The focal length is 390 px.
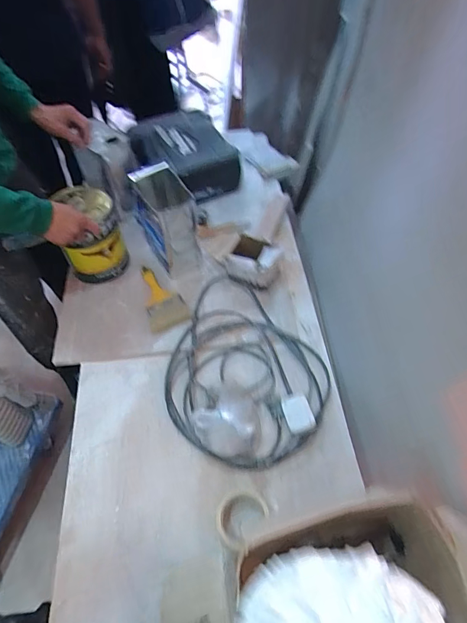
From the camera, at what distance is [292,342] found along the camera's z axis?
3.123ft

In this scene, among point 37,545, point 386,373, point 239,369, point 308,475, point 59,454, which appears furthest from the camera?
point 386,373

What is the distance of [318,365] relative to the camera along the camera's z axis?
2.996 feet

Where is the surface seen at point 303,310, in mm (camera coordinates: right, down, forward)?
(183, -4, 1022)

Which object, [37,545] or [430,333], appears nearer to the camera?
[37,545]

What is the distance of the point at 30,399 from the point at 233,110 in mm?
1555

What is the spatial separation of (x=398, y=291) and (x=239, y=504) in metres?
0.952

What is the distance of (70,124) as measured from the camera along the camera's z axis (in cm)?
93.8

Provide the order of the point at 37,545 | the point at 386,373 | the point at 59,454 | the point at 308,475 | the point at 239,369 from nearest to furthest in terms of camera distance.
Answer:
1. the point at 308,475
2. the point at 239,369
3. the point at 37,545
4. the point at 59,454
5. the point at 386,373

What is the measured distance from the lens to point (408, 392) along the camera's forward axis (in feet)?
4.478

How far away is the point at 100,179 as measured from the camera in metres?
1.120

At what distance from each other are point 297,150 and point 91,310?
1.074 metres

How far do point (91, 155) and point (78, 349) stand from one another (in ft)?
1.649

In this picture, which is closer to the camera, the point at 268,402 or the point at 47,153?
the point at 268,402

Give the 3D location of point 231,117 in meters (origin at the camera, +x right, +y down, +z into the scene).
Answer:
(-0.010, -0.958, 1.934)

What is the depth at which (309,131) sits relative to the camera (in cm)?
149.8

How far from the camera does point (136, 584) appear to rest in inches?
27.34

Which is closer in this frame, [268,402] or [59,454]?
[268,402]

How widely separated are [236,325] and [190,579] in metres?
0.570

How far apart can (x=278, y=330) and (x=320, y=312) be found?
674 mm

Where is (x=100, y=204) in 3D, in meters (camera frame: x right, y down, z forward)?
(-0.341, -0.273, 1.001)

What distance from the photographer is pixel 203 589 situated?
46.4 centimetres

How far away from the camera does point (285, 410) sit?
34.05 inches
